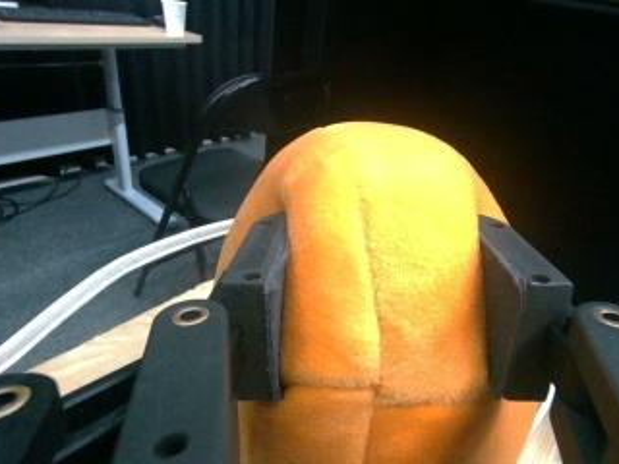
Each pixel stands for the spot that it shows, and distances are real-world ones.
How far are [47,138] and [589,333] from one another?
194.7 cm

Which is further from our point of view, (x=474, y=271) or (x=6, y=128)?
(x=6, y=128)

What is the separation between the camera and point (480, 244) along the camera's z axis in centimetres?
8.9

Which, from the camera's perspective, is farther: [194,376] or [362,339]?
[362,339]

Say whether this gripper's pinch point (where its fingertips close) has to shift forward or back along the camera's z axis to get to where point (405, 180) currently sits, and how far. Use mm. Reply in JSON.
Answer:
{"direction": "back", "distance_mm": 23}

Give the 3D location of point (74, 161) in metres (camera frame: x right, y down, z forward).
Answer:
(-1.105, -0.334, 2.058)

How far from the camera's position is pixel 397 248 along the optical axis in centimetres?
8.6

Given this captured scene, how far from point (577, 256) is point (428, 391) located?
1.305 metres

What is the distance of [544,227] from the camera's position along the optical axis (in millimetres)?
1172

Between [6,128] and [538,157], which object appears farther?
[6,128]

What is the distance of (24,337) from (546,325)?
0.213 m

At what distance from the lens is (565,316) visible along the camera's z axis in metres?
0.073

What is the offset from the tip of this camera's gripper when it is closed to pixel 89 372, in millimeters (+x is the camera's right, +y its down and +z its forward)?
(-234, 132, 318)

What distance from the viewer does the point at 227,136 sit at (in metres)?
2.644

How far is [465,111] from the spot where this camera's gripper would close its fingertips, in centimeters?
120.2

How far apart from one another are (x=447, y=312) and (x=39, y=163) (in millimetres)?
2267

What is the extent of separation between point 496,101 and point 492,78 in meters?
0.062

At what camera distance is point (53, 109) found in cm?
170.9

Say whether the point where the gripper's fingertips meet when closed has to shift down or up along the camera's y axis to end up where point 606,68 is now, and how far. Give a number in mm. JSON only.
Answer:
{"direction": "up", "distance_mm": 393}

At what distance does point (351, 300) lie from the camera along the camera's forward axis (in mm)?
83

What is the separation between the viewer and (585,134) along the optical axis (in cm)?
101.3

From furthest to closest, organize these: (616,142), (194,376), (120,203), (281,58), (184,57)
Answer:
(184,57), (120,203), (281,58), (616,142), (194,376)

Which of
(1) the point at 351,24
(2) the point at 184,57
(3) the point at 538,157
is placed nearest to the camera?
(3) the point at 538,157

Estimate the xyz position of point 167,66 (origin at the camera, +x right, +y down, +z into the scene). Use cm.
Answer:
(-70.2, -82.3, 213.8)

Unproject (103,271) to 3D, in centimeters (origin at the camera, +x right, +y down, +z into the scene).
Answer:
(-11.5, 2.2, 24.4)

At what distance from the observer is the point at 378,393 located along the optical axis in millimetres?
81
